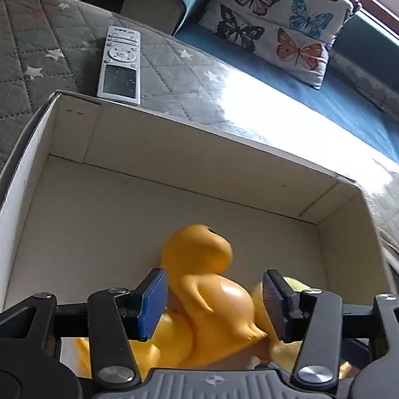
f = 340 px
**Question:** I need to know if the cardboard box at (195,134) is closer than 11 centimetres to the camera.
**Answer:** No.

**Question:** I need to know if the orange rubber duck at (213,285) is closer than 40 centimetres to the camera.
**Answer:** Yes.

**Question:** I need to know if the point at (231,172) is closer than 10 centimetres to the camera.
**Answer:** No.

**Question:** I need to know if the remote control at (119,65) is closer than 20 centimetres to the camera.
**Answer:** No.

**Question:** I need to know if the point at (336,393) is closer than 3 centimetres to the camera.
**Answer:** No.

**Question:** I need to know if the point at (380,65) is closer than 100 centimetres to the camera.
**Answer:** No.

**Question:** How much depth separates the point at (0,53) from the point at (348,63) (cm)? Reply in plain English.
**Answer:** The extra depth of the point at (348,63) over the point at (0,53) is 129 centimetres.

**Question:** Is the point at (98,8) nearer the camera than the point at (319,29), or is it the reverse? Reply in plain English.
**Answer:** Of the point at (98,8) and the point at (319,29), the one in front from the camera's view is the point at (98,8).

